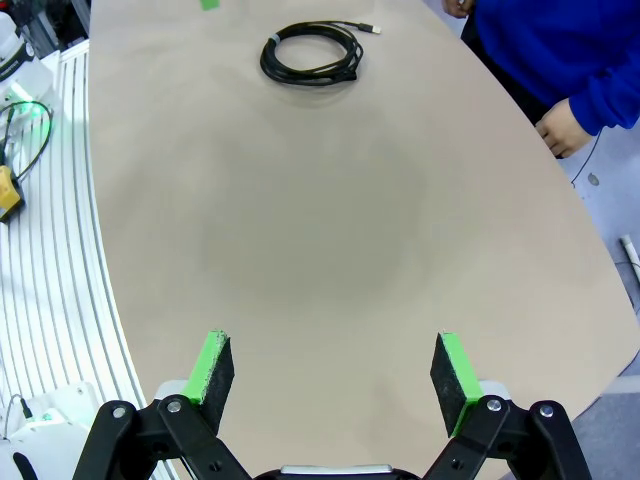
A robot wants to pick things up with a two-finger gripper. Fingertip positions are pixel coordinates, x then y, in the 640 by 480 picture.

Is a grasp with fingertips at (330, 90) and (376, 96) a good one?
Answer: No

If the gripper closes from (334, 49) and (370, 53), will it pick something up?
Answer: Yes

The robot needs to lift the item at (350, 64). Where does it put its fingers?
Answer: [[338, 52], [368, 54]]

